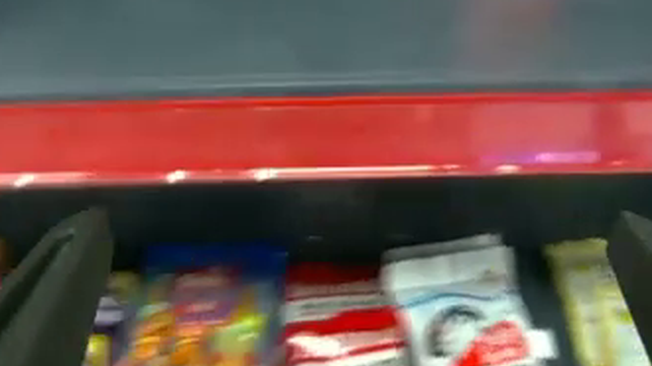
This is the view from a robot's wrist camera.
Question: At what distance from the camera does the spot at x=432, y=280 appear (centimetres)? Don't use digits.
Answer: sixty-eight centimetres

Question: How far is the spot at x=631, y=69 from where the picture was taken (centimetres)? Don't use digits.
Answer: thirty-three centimetres

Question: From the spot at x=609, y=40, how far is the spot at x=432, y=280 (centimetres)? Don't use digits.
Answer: thirty-eight centimetres

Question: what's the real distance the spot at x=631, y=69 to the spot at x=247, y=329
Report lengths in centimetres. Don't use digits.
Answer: forty-six centimetres

